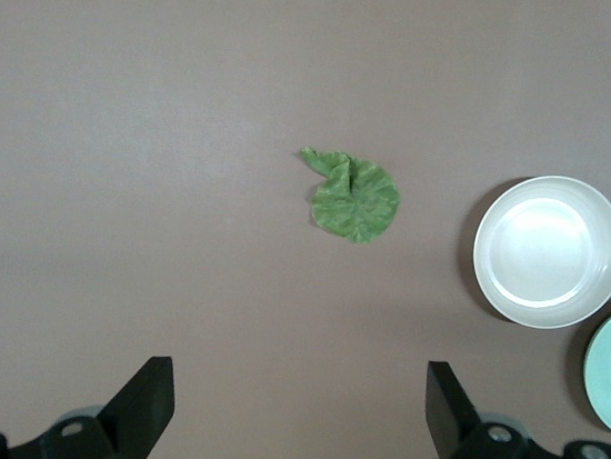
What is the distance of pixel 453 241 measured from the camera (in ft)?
1.85

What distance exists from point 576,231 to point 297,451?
1.571 feet

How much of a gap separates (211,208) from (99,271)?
172 millimetres

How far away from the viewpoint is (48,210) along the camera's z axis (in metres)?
0.58

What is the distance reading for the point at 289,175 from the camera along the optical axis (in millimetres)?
563

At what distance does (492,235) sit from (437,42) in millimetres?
260

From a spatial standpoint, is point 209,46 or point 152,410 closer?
point 152,410

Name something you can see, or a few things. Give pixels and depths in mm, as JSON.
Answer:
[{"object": "lettuce", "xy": [354, 200], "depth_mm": 555}, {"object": "beige plate", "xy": [550, 250], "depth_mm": 552}]

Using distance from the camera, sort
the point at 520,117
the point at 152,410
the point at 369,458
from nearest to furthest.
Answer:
the point at 152,410 → the point at 520,117 → the point at 369,458

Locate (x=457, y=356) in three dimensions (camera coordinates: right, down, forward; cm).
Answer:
(20.5, 17.2, 57.6)

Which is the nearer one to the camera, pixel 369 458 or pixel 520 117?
pixel 520 117

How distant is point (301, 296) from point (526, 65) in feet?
1.39

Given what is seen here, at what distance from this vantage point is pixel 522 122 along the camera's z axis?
546mm

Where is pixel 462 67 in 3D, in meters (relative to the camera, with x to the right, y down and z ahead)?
(0.204, -0.211, 0.543)

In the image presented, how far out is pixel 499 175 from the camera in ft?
1.81

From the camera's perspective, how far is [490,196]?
1.823ft

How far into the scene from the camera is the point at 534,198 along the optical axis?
0.55 metres

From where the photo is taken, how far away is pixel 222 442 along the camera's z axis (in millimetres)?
598
